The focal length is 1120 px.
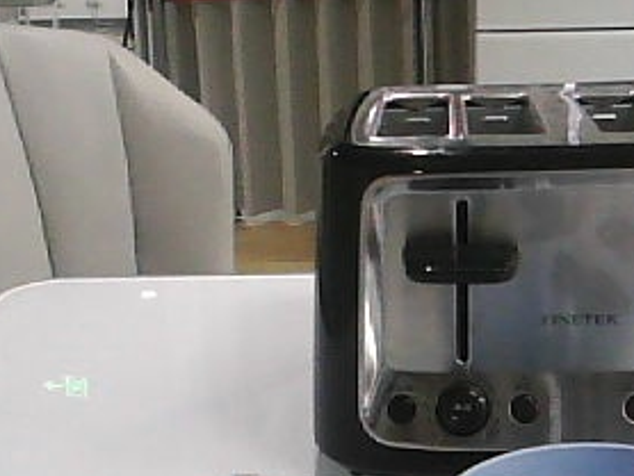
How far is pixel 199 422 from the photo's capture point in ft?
2.158

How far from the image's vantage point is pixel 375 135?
57.1 cm

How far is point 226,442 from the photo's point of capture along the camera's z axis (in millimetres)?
631

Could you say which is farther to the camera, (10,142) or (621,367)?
(10,142)

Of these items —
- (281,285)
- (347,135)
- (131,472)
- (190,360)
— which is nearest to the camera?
(347,135)

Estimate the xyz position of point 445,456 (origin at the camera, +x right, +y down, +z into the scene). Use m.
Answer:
(0.063, 0.107, 0.541)

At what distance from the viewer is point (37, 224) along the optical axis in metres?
1.600

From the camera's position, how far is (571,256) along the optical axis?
0.520 m

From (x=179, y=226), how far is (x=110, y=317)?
2.639 feet

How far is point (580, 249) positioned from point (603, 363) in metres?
0.059

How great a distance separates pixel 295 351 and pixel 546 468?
318 mm

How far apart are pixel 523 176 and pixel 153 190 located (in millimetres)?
1188

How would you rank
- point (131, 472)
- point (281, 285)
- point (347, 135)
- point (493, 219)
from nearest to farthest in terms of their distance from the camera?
point (493, 219) → point (347, 135) → point (131, 472) → point (281, 285)

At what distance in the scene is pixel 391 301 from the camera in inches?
21.02

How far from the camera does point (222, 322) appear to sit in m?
0.830

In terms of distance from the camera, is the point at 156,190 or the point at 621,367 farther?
the point at 156,190

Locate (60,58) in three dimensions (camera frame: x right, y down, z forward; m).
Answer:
(-0.361, -0.253, 1.627)

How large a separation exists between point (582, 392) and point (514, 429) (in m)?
0.038

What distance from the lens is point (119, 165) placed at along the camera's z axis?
1654 millimetres

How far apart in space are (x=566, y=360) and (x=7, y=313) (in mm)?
495

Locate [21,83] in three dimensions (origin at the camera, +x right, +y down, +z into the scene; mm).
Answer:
(-408, -213, 1600)

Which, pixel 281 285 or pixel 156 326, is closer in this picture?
pixel 156 326

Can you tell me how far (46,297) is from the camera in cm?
91.0
